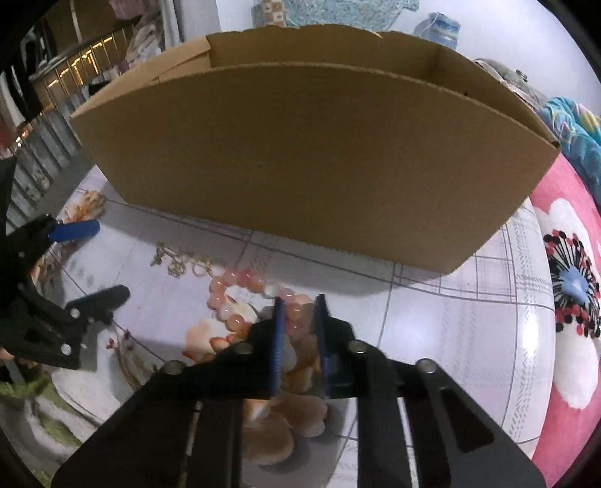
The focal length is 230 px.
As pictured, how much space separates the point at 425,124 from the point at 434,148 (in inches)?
0.45

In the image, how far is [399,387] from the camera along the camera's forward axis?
0.214ft

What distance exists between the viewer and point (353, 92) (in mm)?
64

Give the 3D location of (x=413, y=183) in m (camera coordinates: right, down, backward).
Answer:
(0.052, -0.029, -0.092)

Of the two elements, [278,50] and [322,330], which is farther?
[278,50]

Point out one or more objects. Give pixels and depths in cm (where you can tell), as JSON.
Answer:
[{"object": "charms", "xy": [180, 261], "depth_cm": 16.2}, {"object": "pink flowered blanket", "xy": [571, 300]}, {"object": "big open cardboard box", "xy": [312, 158], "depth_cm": 9.8}, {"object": "pink bead bracelet", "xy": [225, 297]}]

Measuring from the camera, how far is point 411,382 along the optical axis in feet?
0.209

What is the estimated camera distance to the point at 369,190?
105mm

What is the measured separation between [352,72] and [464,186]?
0.069 m

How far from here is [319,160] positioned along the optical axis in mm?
98

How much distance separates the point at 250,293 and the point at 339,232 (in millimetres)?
69

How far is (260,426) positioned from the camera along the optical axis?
97mm

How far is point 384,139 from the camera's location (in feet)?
0.255

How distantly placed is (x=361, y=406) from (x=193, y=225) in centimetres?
17.5

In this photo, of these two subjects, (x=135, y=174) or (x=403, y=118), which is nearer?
(x=403, y=118)

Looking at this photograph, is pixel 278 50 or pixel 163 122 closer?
pixel 163 122

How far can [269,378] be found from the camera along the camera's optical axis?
6.9cm

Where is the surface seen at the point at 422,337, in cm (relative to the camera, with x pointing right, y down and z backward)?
(7.9, 5.7, -12.4)
